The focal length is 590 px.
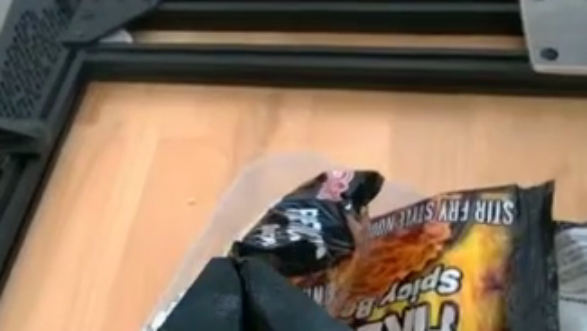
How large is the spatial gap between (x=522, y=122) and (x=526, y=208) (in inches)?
6.36

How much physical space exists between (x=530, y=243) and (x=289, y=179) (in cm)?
14.6

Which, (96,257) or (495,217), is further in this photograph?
(96,257)

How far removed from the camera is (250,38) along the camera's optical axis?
407mm

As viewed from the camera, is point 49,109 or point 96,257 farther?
point 49,109

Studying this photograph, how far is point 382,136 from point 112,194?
0.163 m

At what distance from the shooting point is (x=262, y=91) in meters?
0.384

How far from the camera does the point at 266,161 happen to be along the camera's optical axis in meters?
0.339

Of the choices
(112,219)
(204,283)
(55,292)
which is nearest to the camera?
(204,283)

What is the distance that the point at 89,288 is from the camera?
302mm

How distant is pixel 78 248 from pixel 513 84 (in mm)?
271

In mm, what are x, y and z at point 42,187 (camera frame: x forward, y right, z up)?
(339, -154, -13)

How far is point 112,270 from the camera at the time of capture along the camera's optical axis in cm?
30.8

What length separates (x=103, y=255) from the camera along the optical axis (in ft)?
1.028

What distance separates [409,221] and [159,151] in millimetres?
181

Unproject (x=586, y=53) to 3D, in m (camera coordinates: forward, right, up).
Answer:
(0.365, 0.161, 0.062)

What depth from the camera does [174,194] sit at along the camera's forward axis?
338 millimetres

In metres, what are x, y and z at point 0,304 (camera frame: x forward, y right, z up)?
(0.296, -0.160, -0.076)

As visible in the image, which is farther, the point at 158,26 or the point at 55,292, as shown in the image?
the point at 158,26

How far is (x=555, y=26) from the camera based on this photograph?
14.95 inches

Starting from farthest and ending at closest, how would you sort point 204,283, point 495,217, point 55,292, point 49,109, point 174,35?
point 174,35 > point 49,109 > point 55,292 > point 495,217 > point 204,283

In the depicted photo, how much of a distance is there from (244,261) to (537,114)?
0.302 meters

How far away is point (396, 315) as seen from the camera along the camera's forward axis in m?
0.204
